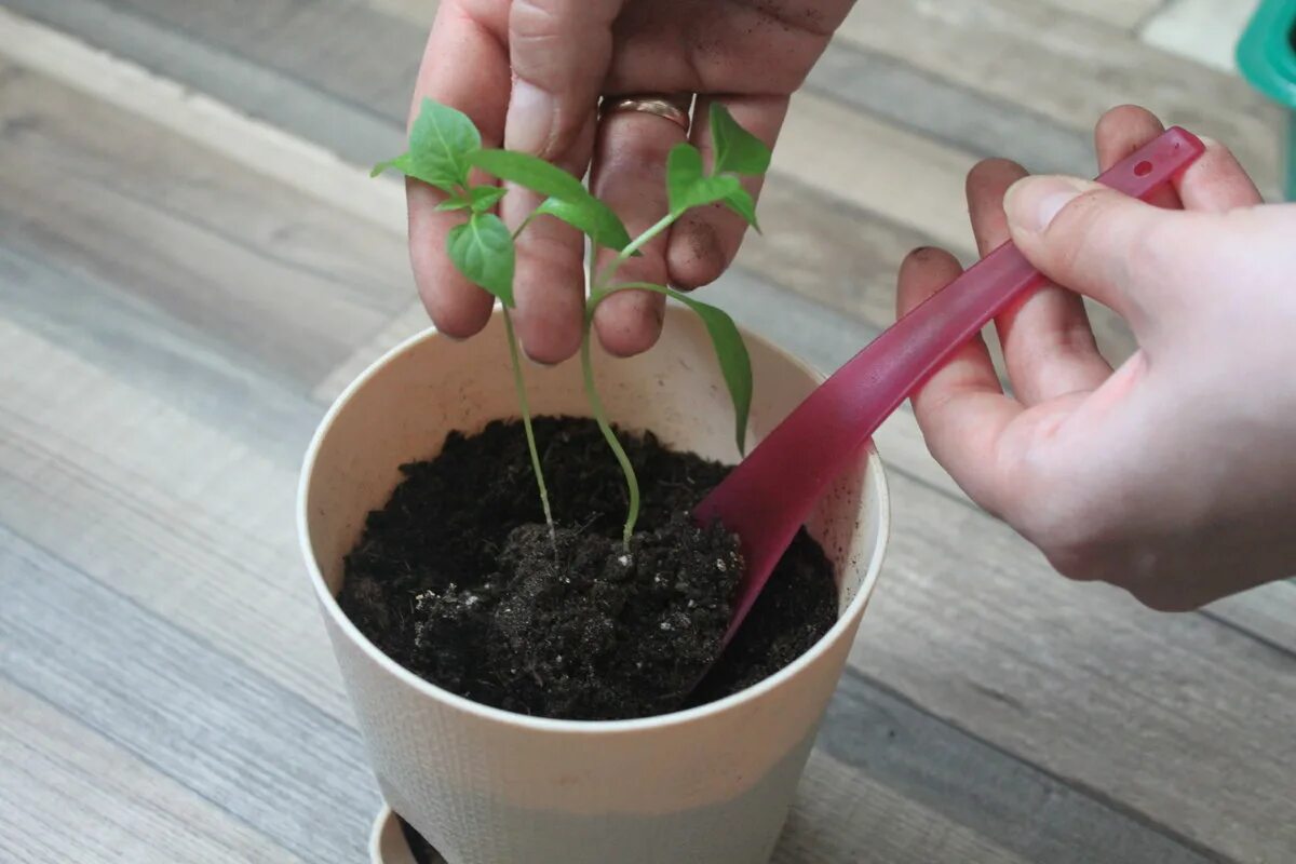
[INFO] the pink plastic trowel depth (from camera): 437 mm
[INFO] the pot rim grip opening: 115 mm
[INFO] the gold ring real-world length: 22 mm
